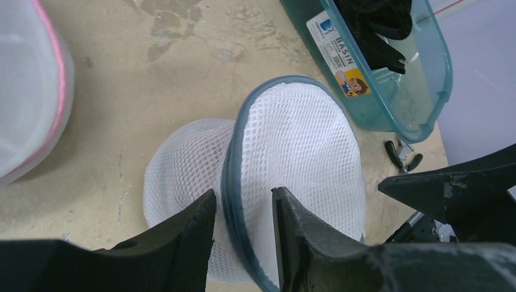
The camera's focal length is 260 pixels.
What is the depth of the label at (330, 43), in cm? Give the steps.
Real span ≈ 12.4 cm
Edges: (316, 15), (358, 95)
Apparent span = √((358 − 316)² + (95 − 15)²) = 90 px
Depth = focal length × real span ÷ apparent span = 260 × 12.4 ÷ 90 = 35.8 cm
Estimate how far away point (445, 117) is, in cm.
61.1
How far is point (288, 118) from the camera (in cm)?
18.2
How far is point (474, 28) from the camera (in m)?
0.524
